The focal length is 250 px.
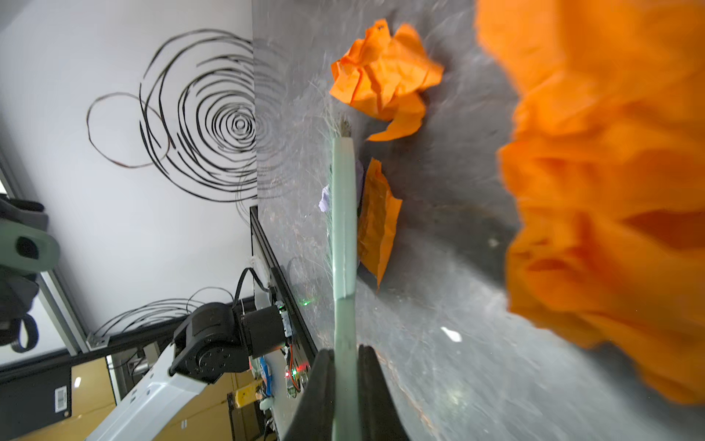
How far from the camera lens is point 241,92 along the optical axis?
50.5 centimetres

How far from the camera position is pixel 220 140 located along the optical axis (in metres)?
0.526

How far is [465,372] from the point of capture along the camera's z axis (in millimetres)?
126

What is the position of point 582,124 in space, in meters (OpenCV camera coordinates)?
(0.060, -0.022, 0.062)

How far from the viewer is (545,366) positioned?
0.094 m

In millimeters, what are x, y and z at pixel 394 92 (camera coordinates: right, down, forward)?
(25, -61, 125)

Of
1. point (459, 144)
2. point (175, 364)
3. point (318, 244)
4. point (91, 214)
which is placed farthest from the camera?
point (91, 214)

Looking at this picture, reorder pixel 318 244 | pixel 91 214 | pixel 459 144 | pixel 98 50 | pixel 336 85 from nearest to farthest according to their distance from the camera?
pixel 459 144 → pixel 336 85 → pixel 318 244 → pixel 98 50 → pixel 91 214

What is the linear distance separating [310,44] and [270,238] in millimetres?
331

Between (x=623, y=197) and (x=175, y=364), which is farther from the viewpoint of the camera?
(x=175, y=364)

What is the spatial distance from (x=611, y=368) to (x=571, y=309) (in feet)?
0.087

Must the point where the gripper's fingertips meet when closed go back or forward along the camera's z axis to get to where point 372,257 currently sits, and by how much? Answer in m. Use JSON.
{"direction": "forward", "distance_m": 0.069}

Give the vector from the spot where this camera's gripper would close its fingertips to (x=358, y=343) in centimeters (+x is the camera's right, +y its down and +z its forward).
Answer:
(1.4, 5.3, 12.5)

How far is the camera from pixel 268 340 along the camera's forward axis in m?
0.364

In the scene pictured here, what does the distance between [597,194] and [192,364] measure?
39.6cm

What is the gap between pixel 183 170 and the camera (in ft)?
1.701

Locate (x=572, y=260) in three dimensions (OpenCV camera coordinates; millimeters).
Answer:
(66, 11, 71)

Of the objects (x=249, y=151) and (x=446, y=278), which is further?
(x=249, y=151)

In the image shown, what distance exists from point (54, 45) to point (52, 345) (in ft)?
1.840

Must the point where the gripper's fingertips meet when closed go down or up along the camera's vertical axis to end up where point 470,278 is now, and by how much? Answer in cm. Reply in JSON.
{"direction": "up", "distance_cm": 2.5}

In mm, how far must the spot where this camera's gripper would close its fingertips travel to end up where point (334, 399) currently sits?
21

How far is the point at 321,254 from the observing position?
26.9 centimetres

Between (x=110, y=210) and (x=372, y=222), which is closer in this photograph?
(x=372, y=222)

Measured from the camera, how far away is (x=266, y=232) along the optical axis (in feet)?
1.665

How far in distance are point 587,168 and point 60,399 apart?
1.085 meters

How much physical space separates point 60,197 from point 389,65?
0.623 m

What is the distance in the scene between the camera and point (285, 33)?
0.286m
